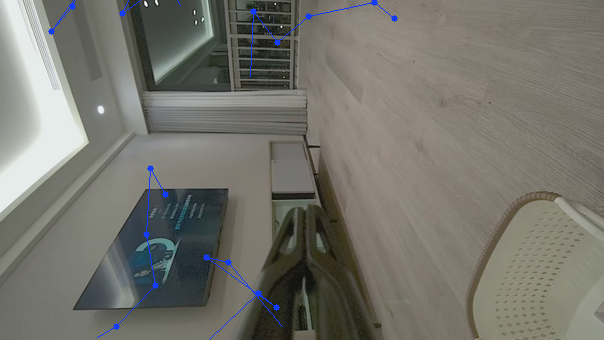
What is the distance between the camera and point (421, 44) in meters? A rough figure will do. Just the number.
1.00
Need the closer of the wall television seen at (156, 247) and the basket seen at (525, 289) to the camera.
basket
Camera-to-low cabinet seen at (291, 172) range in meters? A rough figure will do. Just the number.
2.45
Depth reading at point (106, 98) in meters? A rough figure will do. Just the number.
3.90
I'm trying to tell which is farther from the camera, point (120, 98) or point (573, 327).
point (120, 98)
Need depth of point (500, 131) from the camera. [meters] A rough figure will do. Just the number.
0.65
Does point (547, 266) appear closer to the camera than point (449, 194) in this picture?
yep
